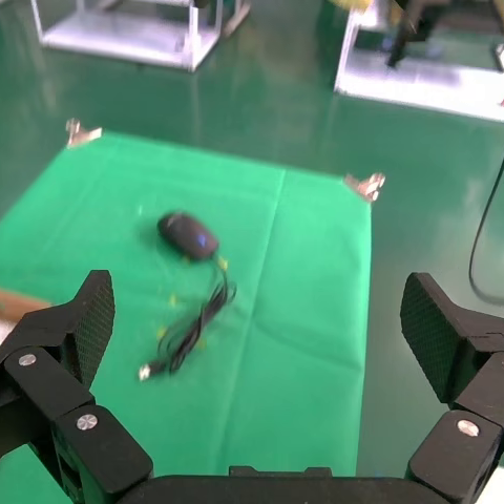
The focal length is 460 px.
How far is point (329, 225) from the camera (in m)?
0.72
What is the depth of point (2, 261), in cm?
64.5
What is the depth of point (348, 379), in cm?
55.5
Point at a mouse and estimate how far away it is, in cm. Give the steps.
Pixel: (187, 233)
Endpoints: (166, 214), (210, 258)
Span in the image = √((210 − 166)² + (258 − 214)²) = 62 px
True span ≈ 9.4 cm
Depth = focal length × true span / span in the image = 460 × 9.4 / 62 = 69.7 cm
